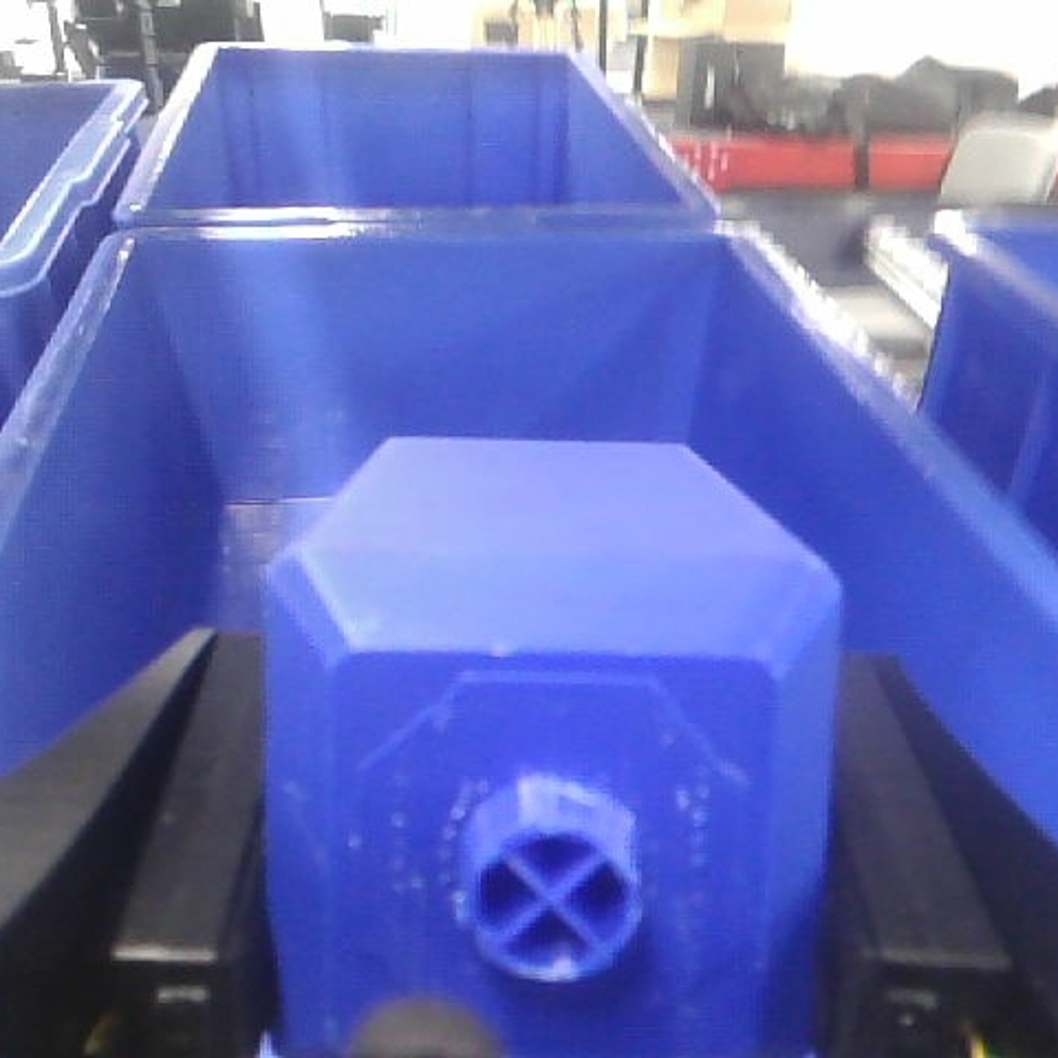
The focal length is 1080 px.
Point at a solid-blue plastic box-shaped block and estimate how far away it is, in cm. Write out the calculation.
Location: (552, 655)
Edges: (267, 743), (829, 754)
Span in the image = √((829 − 267)² + (754 − 743)²) = 562 px
Physical span ≈ 4.2 cm
Distance from the camera = focal length × physical span ÷ span in the image = 1080 × 4.2 ÷ 562 = 8.1 cm
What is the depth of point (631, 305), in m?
0.624
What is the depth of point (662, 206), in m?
0.643
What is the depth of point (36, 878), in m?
0.069
